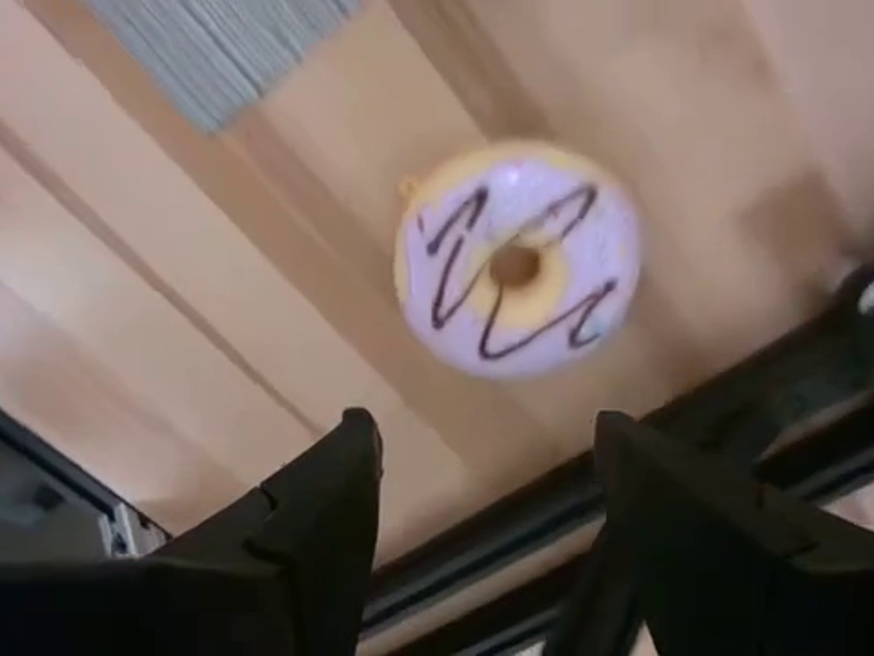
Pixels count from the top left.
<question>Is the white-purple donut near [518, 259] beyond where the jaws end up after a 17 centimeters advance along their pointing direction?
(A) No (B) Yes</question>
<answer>(A) No</answer>
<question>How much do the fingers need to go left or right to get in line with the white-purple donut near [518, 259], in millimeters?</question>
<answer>Right: 19 millimeters.</answer>
